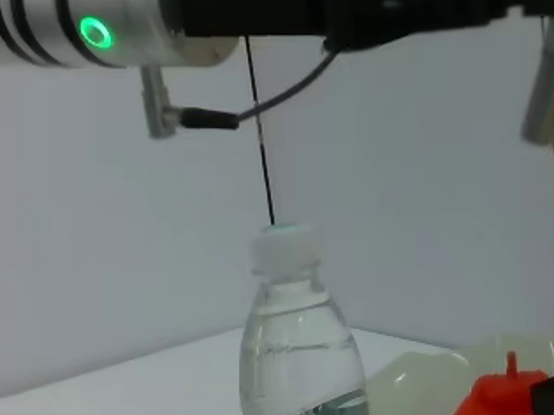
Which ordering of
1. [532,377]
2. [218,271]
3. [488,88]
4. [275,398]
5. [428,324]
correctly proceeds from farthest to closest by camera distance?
[218,271] > [428,324] > [488,88] > [532,377] > [275,398]

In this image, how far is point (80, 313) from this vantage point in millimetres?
1007

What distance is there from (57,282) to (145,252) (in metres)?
0.09

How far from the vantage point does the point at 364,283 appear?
987mm

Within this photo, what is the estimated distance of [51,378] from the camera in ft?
3.27

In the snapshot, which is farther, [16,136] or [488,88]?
[16,136]

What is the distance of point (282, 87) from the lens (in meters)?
1.03

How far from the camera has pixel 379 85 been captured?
90.8 centimetres

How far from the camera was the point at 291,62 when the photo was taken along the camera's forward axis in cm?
101.0

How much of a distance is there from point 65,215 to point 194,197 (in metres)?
0.13

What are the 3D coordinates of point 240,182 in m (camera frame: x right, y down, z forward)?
(-0.037, -0.026, 1.073)

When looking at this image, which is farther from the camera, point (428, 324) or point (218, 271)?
point (218, 271)

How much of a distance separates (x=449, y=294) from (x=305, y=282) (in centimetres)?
41.1

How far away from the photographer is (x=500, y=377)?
0.58 metres

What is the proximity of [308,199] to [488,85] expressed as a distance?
11.23 inches

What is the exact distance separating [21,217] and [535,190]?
0.46 meters

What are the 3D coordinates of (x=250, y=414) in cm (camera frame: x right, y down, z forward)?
(-1.2, 9.5, 50.6)

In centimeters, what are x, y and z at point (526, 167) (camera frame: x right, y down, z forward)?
(18.5, -2.9, 78.0)

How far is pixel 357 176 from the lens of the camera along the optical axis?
0.96 meters

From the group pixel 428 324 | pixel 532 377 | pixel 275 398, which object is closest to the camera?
pixel 275 398

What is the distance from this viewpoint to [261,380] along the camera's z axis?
1.638 feet

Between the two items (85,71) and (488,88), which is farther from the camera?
(85,71)

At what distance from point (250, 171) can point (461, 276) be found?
29.0 cm
